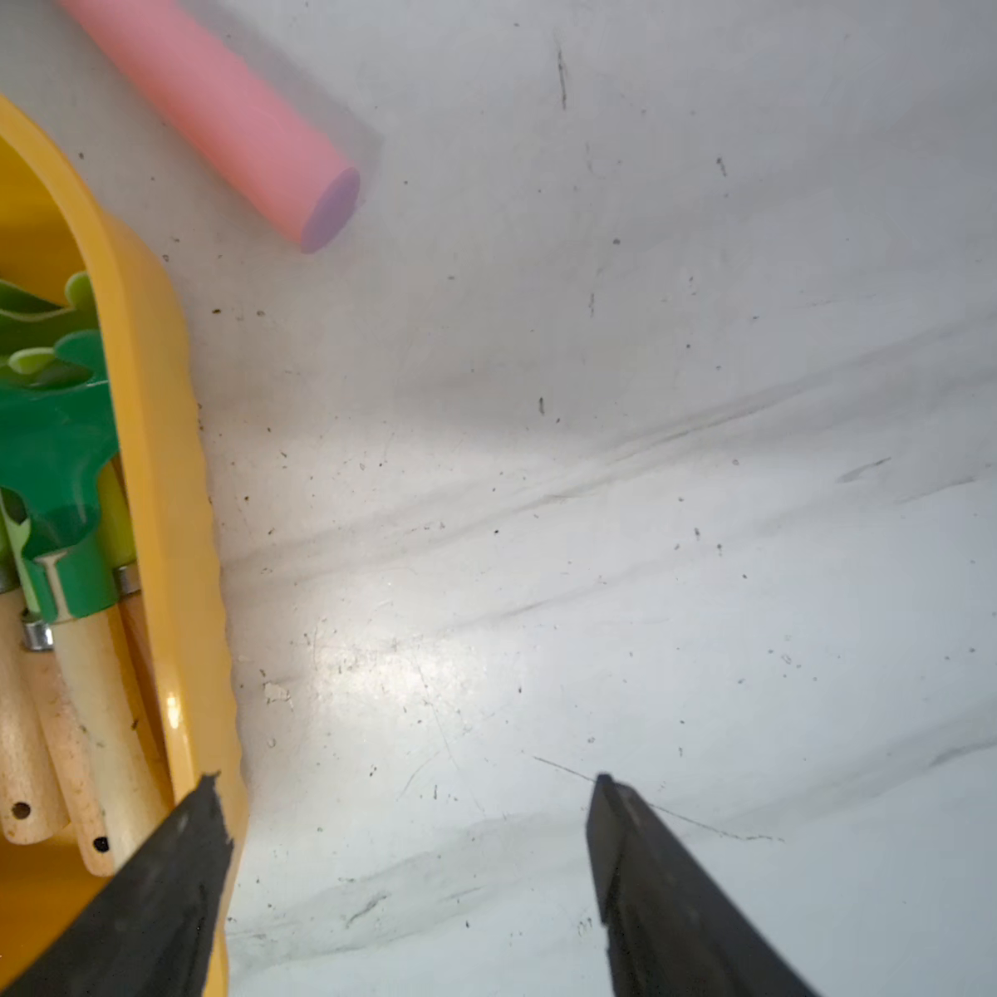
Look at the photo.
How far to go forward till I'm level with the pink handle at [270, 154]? 10.1 cm
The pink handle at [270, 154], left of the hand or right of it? left
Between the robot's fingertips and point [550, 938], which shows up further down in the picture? point [550, 938]
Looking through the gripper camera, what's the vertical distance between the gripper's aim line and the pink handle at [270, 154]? 9.8 cm up
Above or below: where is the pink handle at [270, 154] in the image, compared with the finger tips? above
